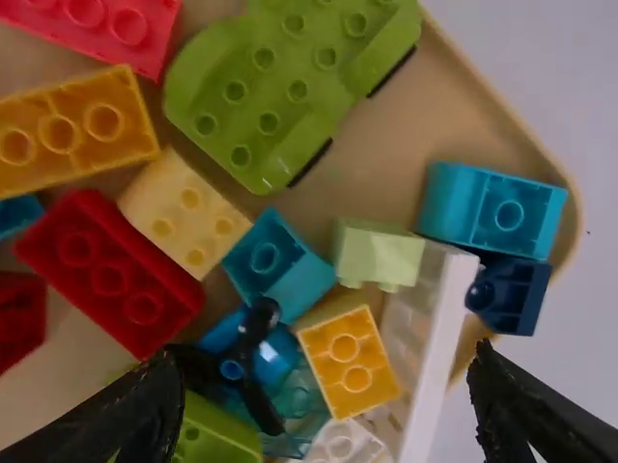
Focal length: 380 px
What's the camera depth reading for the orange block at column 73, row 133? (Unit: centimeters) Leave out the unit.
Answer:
13.7
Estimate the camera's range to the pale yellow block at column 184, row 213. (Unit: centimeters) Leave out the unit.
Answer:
14.7
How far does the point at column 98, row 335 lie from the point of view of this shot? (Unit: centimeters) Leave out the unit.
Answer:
17.1
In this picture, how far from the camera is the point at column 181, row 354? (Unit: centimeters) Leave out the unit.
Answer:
15.1
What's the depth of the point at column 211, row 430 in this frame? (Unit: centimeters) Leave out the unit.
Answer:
13.6
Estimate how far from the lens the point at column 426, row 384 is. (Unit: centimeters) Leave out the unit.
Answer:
15.4
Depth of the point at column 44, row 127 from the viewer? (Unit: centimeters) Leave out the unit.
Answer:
13.4
